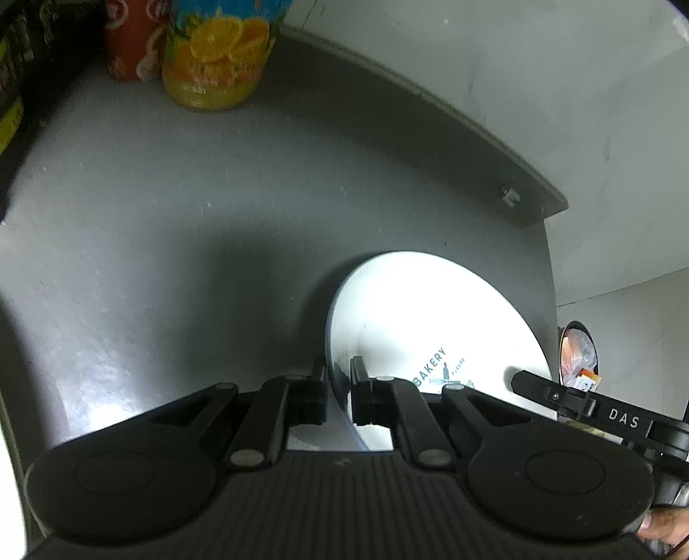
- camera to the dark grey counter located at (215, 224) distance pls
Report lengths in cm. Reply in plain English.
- The camera's distance to the dark grey counter located at (215, 224) comes out to 19.1cm.
